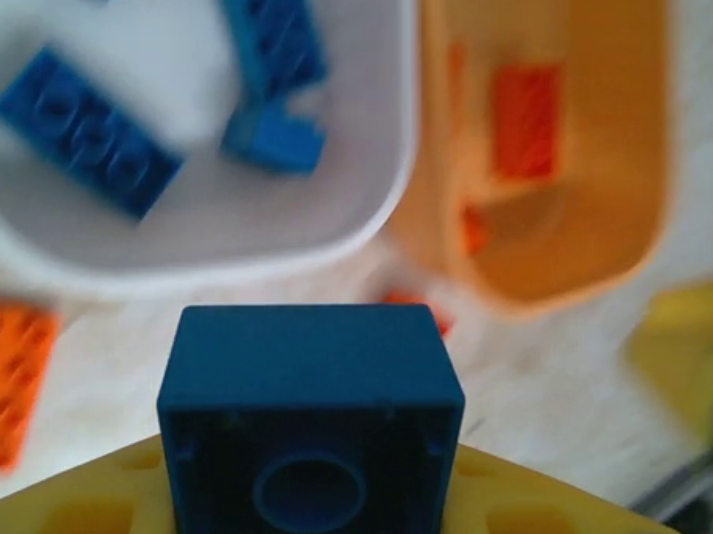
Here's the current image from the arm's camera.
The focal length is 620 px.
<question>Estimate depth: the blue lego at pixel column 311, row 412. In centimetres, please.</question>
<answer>Roughly 6.2 centimetres.</answer>
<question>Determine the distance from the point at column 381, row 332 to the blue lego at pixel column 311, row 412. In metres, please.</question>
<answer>Straight line: 0.014 metres.</answer>
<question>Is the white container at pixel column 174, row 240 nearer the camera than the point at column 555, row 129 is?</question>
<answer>yep</answer>
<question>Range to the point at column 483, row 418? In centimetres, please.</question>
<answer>Roughly 38.5 centimetres.</answer>
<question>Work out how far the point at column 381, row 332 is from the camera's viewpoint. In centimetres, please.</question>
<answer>About 7.2 centimetres from the camera.</answer>
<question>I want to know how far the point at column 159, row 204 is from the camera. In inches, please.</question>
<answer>9.9 inches, roughly.</answer>
